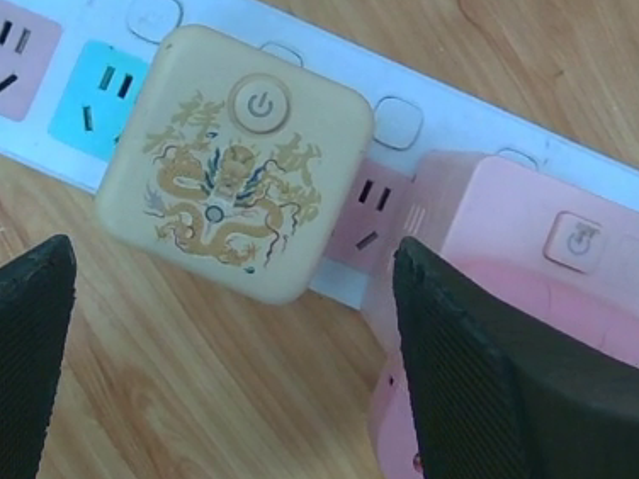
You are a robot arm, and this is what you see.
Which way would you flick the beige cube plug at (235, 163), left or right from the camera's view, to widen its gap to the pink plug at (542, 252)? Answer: left
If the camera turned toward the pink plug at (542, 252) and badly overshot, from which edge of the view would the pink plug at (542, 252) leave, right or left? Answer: left
